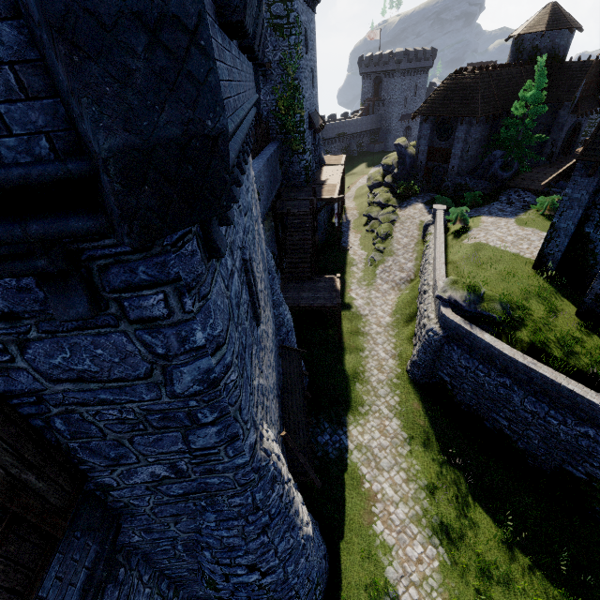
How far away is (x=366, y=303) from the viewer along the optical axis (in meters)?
23.1

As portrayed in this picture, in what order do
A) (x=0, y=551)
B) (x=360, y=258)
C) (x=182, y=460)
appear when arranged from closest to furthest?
(x=0, y=551)
(x=182, y=460)
(x=360, y=258)

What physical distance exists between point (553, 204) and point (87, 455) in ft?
99.3

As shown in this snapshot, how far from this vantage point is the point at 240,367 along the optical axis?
15.3ft

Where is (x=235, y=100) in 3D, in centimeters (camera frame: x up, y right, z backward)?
(256, -83, -386)

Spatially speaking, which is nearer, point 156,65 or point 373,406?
point 156,65

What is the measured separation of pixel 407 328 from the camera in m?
20.0

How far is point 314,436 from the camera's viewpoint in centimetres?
1531

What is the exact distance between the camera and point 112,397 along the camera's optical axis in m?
3.67

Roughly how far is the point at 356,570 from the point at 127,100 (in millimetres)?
14867

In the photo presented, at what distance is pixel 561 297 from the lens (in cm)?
1491

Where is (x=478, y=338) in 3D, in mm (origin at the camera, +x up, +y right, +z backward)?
(-1744, 8004, -13445)

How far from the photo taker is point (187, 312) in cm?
313

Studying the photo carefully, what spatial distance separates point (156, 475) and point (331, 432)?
11.9 meters

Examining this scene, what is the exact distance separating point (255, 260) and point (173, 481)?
18.0ft

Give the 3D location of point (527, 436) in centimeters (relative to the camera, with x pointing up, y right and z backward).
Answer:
(-561, 934, -1233)

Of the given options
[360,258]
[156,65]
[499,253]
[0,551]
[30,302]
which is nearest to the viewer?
[156,65]

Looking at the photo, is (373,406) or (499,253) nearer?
(373,406)

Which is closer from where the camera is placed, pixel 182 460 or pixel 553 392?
pixel 182 460

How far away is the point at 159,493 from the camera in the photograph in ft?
17.1

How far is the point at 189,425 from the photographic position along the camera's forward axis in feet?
13.5

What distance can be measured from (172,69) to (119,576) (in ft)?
29.1

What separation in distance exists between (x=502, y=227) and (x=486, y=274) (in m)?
7.31
